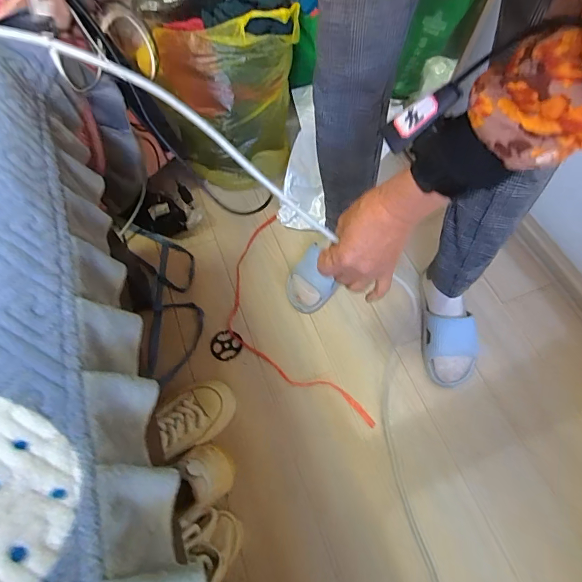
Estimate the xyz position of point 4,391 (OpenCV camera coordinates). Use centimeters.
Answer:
(-15.1, 5.3, 19.8)

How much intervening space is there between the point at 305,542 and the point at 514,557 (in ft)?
1.119

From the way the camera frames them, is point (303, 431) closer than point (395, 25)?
No

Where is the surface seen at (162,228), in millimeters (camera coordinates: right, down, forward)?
(-294, -143, 861)

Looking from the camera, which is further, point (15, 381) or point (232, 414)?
point (232, 414)

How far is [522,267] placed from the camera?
84.0cm

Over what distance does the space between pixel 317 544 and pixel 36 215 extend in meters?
0.629

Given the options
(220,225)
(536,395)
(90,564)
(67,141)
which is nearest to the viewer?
(90,564)

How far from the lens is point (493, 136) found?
259mm

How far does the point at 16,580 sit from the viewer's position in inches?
6.38

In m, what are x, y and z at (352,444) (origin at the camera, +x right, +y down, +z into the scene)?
(0.111, 0.279, 0.682)

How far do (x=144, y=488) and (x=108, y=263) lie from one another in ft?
0.542

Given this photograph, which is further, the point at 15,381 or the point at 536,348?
the point at 536,348

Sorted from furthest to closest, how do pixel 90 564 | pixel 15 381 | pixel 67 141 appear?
1. pixel 67 141
2. pixel 15 381
3. pixel 90 564

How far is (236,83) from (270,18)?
0.134m

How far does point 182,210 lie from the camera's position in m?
0.856

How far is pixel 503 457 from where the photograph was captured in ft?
2.232

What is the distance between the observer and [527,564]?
0.611 meters

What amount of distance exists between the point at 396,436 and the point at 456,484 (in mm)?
123

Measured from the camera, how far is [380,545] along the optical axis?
60.7cm

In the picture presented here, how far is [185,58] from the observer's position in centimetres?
74.3

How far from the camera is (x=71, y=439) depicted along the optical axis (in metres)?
0.201

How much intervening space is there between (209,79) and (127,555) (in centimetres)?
79.5
